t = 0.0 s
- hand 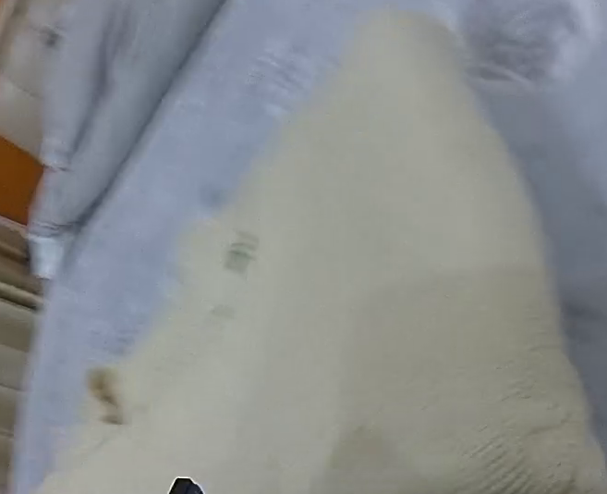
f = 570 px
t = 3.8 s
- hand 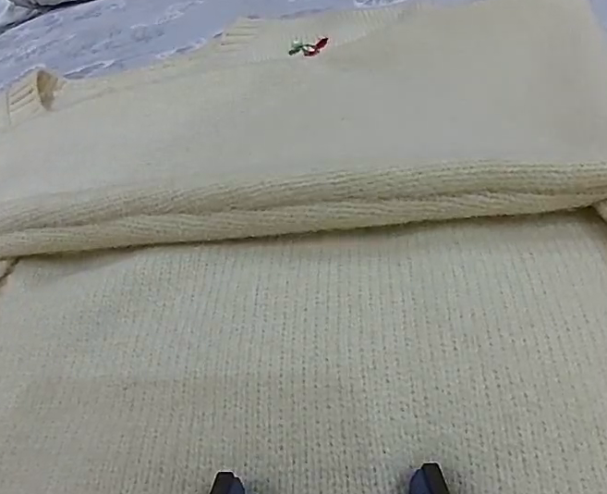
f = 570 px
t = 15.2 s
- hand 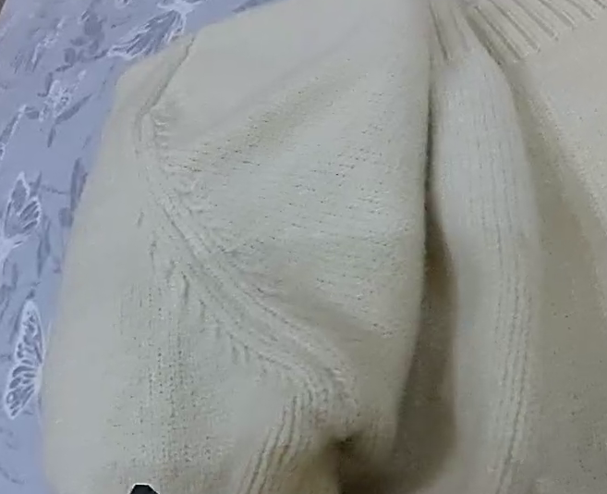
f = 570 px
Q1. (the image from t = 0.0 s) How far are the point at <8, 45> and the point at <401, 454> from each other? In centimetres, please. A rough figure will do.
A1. 177

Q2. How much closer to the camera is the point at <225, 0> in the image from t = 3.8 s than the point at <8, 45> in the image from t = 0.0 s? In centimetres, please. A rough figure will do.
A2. 95

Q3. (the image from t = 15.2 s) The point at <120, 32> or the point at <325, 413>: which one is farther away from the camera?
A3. point at <120, 32>

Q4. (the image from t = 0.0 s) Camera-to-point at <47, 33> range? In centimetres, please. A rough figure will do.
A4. 143

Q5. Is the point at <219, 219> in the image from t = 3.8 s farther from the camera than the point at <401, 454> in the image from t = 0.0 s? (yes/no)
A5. yes

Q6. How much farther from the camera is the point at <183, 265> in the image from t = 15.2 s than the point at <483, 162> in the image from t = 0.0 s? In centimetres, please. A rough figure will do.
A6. 3

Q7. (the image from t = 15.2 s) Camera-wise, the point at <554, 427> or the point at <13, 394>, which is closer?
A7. point at <554, 427>

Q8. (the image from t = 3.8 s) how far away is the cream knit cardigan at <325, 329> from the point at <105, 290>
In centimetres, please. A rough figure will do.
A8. 7

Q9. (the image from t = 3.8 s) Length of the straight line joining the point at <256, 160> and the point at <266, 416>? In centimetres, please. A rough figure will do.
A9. 9

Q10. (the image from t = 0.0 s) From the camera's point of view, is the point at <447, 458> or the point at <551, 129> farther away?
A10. point at <551, 129>

